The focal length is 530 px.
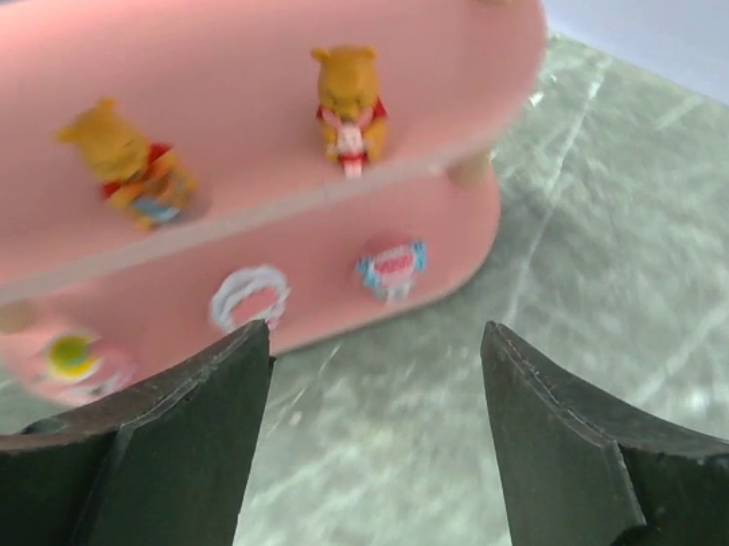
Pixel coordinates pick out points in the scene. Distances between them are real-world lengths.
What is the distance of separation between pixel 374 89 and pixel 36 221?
154 mm

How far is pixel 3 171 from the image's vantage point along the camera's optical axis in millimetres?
245

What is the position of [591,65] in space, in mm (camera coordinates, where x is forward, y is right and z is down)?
(501, 222, -203)

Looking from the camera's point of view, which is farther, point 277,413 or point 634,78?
point 634,78

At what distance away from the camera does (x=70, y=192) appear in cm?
23.6

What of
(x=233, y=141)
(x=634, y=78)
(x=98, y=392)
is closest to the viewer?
(x=233, y=141)

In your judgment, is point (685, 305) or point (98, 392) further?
point (685, 305)

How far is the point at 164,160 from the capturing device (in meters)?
0.212

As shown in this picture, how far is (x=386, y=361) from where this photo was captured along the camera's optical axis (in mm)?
391

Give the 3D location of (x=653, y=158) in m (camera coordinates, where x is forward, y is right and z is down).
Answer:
(0.448, 0.254, -0.101)

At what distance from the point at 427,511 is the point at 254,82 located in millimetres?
279

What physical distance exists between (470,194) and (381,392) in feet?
0.546

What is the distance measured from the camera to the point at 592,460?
6.4 cm

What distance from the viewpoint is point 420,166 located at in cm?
23.3

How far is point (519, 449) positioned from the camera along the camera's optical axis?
0.101 meters

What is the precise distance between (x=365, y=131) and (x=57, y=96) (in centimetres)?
16.0

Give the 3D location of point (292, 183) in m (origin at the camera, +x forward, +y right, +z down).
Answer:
(0.229, -0.031, -0.038)

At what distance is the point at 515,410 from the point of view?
105 millimetres

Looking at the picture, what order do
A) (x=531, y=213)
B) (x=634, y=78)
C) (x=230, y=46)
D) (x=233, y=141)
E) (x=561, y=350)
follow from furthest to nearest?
(x=634, y=78) → (x=531, y=213) → (x=561, y=350) → (x=230, y=46) → (x=233, y=141)

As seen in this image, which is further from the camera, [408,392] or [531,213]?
[531,213]

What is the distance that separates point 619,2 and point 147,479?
553 millimetres

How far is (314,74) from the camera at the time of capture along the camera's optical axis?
25.7 cm

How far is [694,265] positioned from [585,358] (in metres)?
0.123
